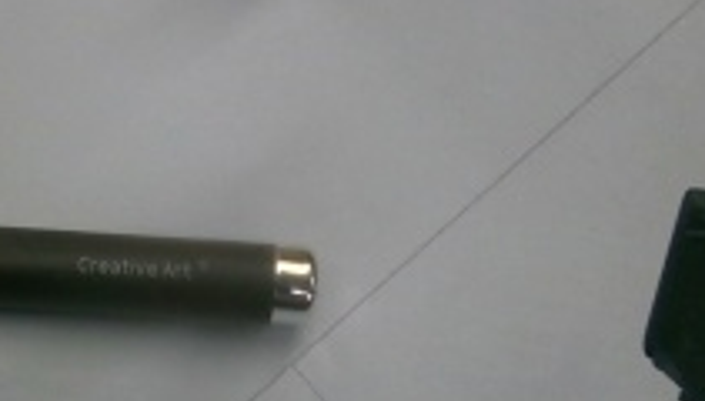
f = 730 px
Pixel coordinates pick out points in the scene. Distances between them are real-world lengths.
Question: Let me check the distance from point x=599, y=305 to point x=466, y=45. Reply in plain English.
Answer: distance from point x=599, y=305 to point x=466, y=45 is roughly 0.087 m

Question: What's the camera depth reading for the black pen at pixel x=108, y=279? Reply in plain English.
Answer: The camera is separated from the black pen at pixel x=108, y=279 by 0.155 m.

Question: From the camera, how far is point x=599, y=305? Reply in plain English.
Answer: From where the picture was taken, point x=599, y=305 is about 0.207 m away.

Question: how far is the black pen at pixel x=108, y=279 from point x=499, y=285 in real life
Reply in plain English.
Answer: The actual distance between point x=499, y=285 and the black pen at pixel x=108, y=279 is close to 0.104 m.

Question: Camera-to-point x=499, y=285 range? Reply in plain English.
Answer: Point x=499, y=285 appears at a camera distance of 0.201 m.

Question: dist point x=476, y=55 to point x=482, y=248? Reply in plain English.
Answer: The direct distance between point x=476, y=55 and point x=482, y=248 works out to 0.064 m.

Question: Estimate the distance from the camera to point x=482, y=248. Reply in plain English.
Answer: Point x=482, y=248 has a depth from the camera of 0.204 m.

